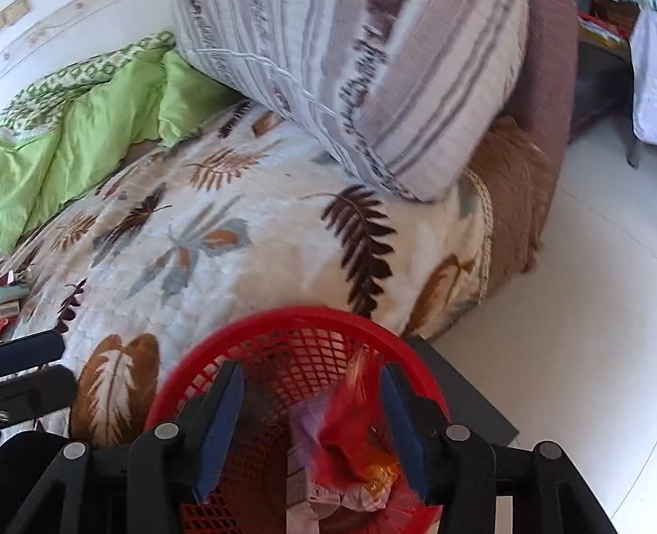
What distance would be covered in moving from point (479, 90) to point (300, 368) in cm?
26.9

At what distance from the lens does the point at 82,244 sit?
0.42 m

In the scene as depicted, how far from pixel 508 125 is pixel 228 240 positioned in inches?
15.41

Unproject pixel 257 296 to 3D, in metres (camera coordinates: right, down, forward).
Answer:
(-0.062, 0.026, 0.280)

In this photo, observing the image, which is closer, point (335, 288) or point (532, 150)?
point (335, 288)

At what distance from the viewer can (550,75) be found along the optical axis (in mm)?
359

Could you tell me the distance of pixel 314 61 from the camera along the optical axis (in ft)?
0.83

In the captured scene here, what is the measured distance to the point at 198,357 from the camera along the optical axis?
231 mm

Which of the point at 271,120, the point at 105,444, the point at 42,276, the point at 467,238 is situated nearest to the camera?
the point at 105,444

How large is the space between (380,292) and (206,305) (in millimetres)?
161

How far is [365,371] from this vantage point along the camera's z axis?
0.22 meters

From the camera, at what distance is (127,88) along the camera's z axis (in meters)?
0.59

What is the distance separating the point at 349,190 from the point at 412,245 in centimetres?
9.4

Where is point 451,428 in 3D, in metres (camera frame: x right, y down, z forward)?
(0.033, 0.043, 0.075)

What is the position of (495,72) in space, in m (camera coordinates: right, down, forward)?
(0.135, -0.157, 0.204)

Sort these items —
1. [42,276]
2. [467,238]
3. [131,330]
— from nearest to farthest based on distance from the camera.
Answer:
[131,330] < [467,238] < [42,276]

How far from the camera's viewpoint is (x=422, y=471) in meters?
0.06

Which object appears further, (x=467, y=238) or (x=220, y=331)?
(x=467, y=238)

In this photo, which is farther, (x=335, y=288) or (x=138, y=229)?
(x=138, y=229)

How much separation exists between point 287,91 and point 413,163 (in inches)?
8.75

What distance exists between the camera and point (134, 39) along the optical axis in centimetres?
72.6

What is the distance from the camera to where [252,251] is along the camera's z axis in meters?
0.32

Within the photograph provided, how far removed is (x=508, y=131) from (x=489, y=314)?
336mm
